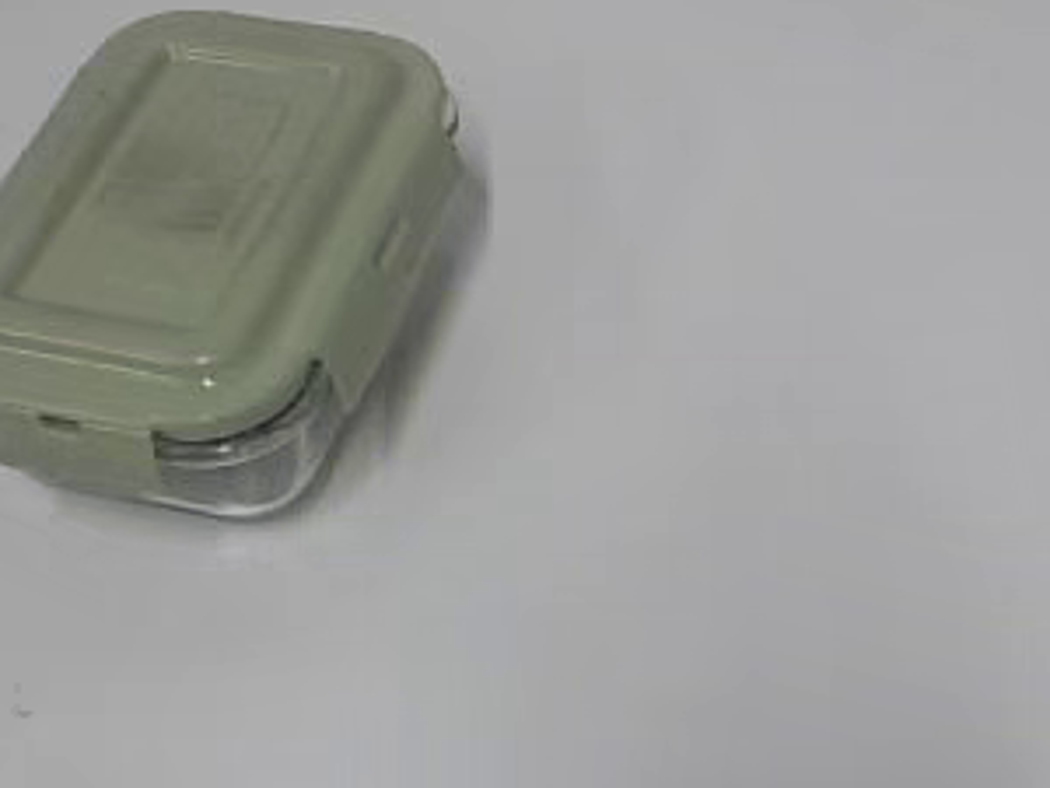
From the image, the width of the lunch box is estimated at 10.9 centimetres.
